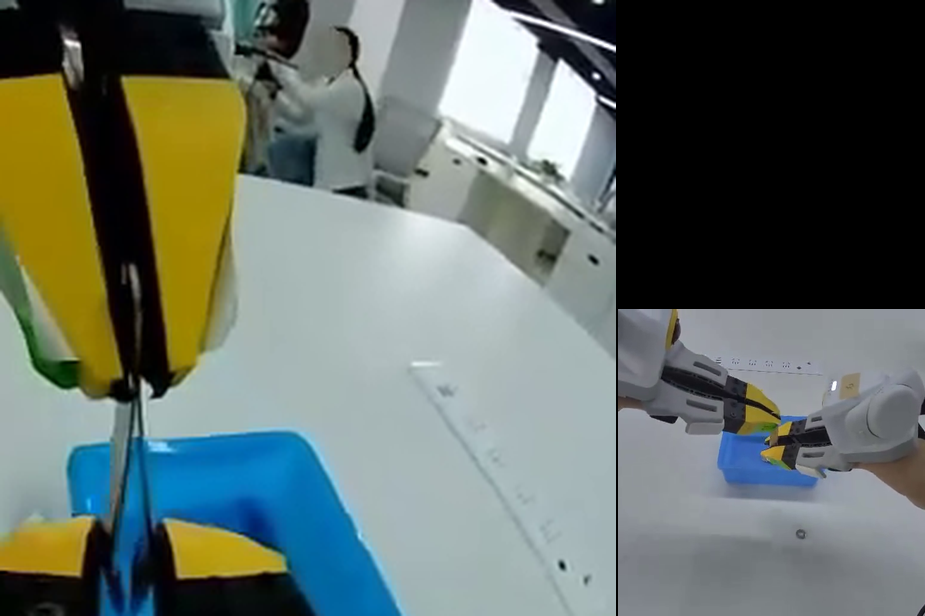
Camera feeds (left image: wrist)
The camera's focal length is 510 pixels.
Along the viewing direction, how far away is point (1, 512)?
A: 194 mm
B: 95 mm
A
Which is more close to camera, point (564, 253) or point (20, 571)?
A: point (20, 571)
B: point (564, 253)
A
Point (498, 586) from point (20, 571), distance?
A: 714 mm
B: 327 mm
B
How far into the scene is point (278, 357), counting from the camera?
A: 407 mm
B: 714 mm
A
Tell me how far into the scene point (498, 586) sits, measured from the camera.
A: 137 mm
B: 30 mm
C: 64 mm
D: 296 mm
D
